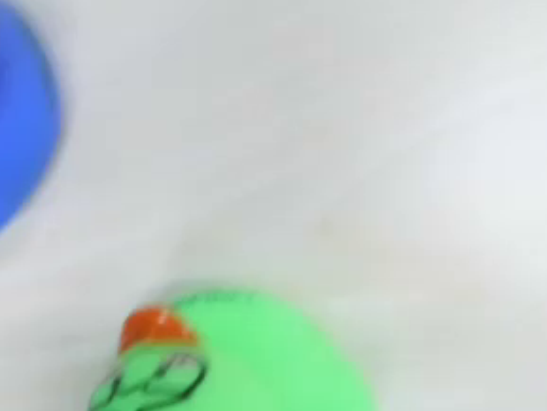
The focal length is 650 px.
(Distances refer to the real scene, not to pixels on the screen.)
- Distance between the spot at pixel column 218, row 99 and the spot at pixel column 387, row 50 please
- Just about 3.7 cm.
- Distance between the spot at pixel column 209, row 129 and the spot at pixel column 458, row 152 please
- Just about 5.4 cm.
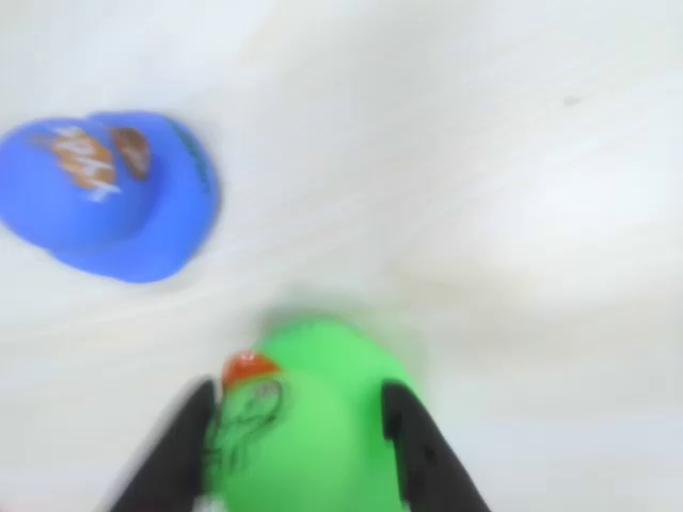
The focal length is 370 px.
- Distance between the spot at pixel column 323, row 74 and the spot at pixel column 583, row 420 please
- Just about 13.9 cm.
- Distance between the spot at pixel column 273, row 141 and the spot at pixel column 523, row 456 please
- Just about 13.5 cm.
